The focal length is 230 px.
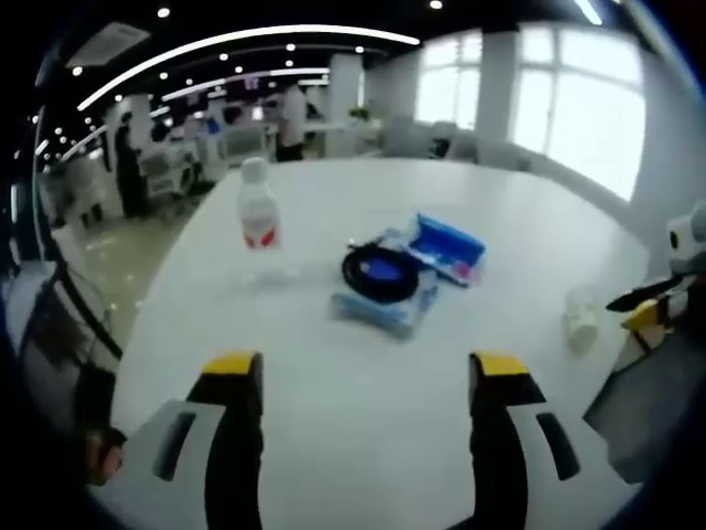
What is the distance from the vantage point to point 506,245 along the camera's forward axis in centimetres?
46.0

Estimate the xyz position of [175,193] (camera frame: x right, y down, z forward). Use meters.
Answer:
(-2.246, -0.802, 2.071)

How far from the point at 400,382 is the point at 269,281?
0.232 m

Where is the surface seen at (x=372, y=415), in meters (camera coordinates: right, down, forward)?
(0.009, 0.145, 0.185)

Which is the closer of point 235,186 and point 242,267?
point 242,267

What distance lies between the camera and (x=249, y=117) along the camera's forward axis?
74.87 inches

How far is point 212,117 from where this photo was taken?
232.8 cm

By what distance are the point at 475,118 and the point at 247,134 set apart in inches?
113.75

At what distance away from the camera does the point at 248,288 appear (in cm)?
31.3

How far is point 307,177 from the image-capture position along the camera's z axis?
762mm

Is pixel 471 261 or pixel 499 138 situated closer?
pixel 471 261

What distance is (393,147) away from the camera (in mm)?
2115

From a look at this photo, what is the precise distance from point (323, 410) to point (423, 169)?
1000 mm

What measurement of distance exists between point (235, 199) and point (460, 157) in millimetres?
2277

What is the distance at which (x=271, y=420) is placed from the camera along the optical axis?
171mm

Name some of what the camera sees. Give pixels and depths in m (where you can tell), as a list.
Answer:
- counter (353,431): 0.171 m
- blue packet (383,309): 0.280 m
- coiled cable (381,273)
- blurred bottle (258,205): 0.261 m

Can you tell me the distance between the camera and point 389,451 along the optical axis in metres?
0.155

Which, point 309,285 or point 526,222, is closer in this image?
point 309,285
